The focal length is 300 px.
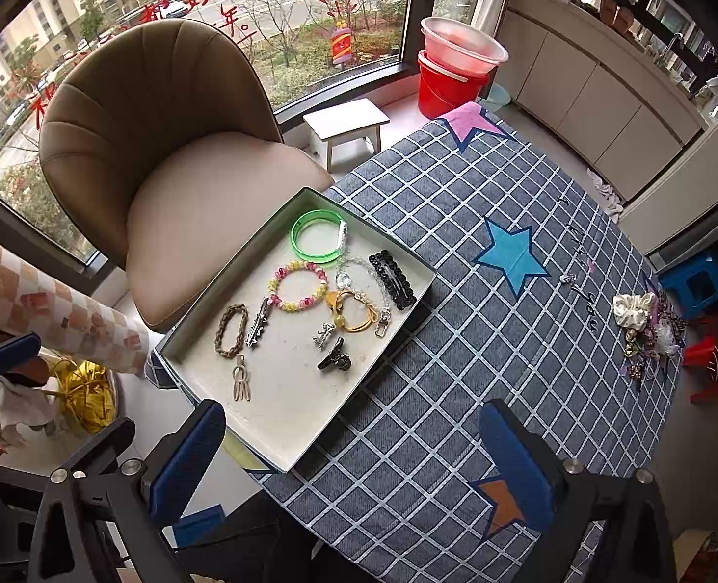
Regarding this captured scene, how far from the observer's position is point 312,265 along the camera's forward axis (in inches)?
14.80

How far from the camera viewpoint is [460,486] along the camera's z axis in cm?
29.8

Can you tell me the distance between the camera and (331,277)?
1.242 ft

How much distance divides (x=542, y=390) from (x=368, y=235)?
0.320 m

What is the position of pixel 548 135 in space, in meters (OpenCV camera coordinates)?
(1.126, -0.958, 1.358)

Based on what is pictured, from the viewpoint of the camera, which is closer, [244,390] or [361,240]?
[244,390]

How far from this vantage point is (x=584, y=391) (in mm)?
343

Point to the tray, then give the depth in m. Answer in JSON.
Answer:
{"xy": [281, 438], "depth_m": 0.311}

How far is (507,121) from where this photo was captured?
1353 millimetres

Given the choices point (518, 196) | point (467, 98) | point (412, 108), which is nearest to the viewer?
point (518, 196)

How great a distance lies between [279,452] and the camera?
1.000 feet

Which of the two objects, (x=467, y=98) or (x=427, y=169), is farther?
(x=467, y=98)

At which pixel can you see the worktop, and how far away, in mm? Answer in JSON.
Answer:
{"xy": [458, 374], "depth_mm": 348}

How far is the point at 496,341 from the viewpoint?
36.5cm

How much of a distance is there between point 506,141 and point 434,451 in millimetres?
577

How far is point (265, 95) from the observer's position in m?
0.556

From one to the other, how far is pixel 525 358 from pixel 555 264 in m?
0.175

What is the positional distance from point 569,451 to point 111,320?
1.142 metres

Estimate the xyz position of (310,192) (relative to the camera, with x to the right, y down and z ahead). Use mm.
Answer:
(-64, -135, 391)
